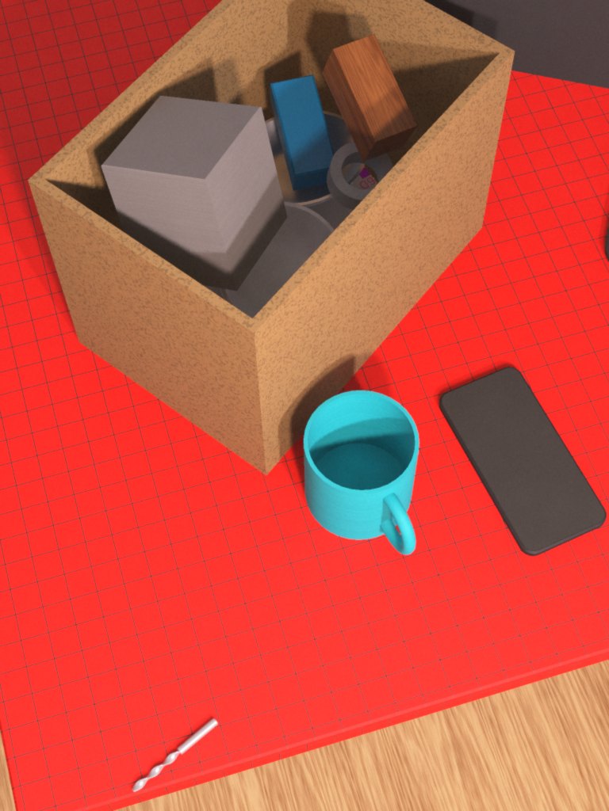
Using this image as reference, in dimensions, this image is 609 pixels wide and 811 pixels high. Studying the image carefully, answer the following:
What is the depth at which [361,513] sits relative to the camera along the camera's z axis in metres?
0.975

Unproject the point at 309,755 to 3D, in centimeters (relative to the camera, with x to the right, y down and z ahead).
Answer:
(0.7, 44.2, 167.1)

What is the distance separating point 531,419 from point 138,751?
1.305 ft

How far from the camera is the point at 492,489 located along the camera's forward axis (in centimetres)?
103.0

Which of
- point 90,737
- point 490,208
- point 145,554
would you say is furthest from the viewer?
point 490,208

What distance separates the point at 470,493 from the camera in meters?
1.038

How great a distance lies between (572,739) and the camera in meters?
1.678

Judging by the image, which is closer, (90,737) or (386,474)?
(90,737)

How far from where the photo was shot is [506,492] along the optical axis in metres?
1.029

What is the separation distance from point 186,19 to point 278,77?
20.5 centimetres

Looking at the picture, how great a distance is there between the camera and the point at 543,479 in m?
1.034

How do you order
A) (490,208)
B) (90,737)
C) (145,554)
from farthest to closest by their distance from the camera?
(490,208), (145,554), (90,737)

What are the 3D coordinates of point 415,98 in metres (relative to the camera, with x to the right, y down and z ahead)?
(0.089, -0.247, 1.066)

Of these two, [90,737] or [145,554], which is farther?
[145,554]

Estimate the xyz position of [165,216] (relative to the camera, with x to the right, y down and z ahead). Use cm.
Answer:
(-9.7, -13.1, 92.2)

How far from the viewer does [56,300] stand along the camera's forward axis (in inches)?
44.27

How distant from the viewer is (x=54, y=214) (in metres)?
0.925

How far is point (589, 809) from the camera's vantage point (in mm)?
1638

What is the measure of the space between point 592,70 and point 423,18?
151mm

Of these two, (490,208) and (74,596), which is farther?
(490,208)

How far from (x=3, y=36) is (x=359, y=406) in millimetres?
550

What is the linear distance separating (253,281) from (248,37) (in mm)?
190

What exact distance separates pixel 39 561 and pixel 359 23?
48.7 cm
